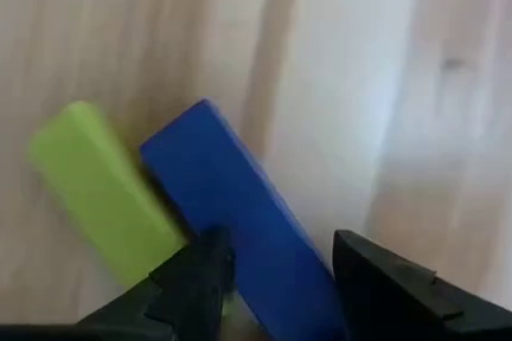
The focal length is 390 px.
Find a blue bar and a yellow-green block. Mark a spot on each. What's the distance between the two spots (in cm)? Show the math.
Blue bar: at (267, 264), depth ≈ 10.5 cm
Yellow-green block: at (102, 205), depth ≈ 10.7 cm
Offset in the image plane ≈ 4.8 cm
Depth offset = 10.7 - 10.5 = 0.2 cm
Total distance = √(offset in the image plane² + depth offset²) = √(4.8² + 0.2²) = 4.8 cm
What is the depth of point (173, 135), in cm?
10.5
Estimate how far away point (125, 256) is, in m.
0.107
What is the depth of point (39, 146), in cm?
10.6
